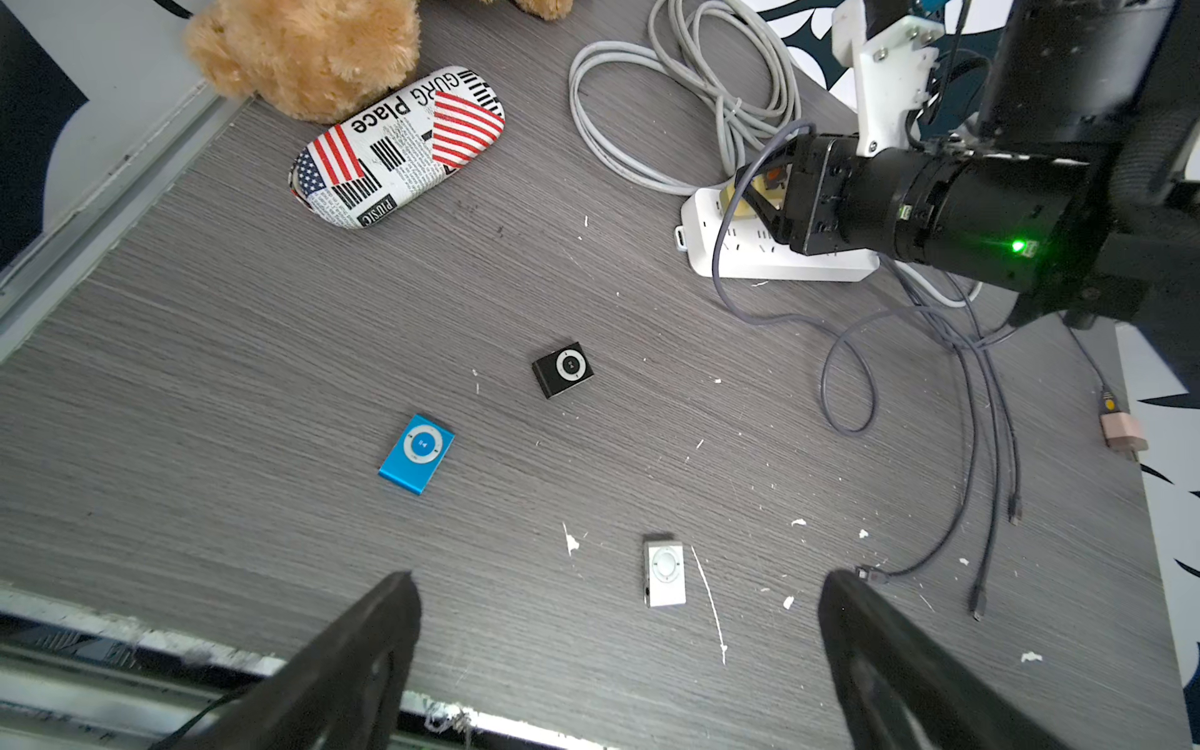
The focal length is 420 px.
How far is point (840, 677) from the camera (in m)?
0.083
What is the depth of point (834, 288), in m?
0.465
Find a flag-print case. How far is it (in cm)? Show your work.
Location: (381, 157)
Endpoints: (305, 205), (491, 89)
Apparent size = √((491 − 305)² + (205 − 89)²) = 219 px
True size ≈ 15.9 cm
Depth = focal length × true size / apparent size = 420 × 15.9 / 219 = 30.5 cm
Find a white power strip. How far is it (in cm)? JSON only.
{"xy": [752, 256], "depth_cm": 38.5}
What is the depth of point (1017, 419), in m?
0.526
